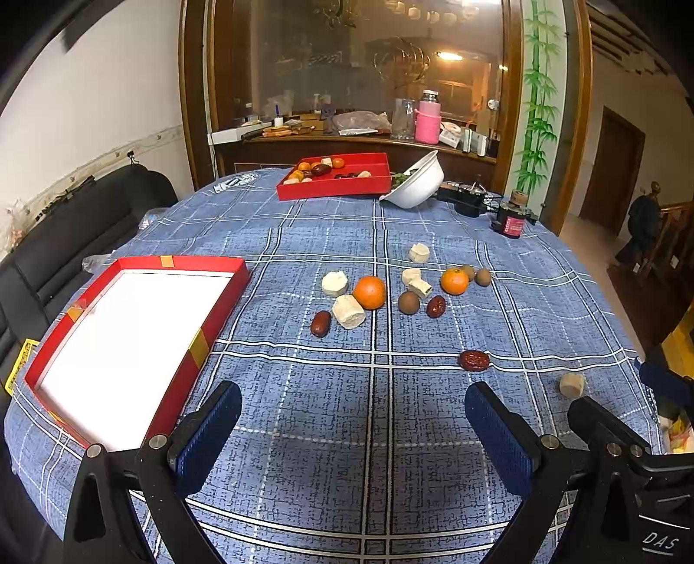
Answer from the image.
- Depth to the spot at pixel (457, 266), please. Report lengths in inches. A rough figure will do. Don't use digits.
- thirteen inches
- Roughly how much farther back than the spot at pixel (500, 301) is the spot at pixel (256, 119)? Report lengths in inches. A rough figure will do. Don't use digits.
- twenty-eight inches
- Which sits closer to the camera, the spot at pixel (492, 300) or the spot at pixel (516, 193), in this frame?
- the spot at pixel (492, 300)
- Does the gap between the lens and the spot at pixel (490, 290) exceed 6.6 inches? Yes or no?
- yes
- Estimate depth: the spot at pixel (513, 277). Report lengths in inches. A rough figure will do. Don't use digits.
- thirteen inches
